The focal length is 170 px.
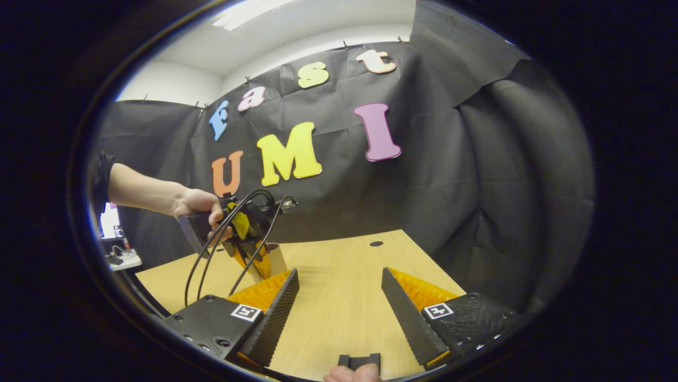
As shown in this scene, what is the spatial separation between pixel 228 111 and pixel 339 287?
153.6cm

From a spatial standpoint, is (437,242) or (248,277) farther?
(437,242)

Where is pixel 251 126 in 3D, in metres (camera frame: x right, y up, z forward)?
(-0.591, 0.523, 0.933)

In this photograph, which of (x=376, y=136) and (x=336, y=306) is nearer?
(x=336, y=306)

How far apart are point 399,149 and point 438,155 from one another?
0.188 m

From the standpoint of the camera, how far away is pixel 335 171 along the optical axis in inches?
30.96

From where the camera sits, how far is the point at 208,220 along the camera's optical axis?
0.735ft

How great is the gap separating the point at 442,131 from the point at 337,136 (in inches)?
20.51

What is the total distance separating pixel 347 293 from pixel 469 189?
717mm

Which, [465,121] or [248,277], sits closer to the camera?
[248,277]

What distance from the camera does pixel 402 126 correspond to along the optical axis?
0.700m

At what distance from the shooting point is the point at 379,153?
730 mm

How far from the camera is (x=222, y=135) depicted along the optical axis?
3.288 feet

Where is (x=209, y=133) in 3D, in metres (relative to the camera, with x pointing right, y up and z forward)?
(-1.148, 0.619, 1.052)

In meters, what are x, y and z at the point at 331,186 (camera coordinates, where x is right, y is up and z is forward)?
(-0.043, 0.049, 0.794)

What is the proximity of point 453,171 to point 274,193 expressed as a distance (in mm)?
897

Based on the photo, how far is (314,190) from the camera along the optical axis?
810mm

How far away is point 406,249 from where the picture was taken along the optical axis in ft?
1.756

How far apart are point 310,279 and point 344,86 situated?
41.59 inches

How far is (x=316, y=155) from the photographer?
81.0 centimetres

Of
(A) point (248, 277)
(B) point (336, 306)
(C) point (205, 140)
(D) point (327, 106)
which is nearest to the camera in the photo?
(B) point (336, 306)

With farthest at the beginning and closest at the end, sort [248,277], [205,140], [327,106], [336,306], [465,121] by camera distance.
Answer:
[205,140] → [327,106] → [465,121] → [248,277] → [336,306]

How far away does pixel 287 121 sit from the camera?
85.8 centimetres
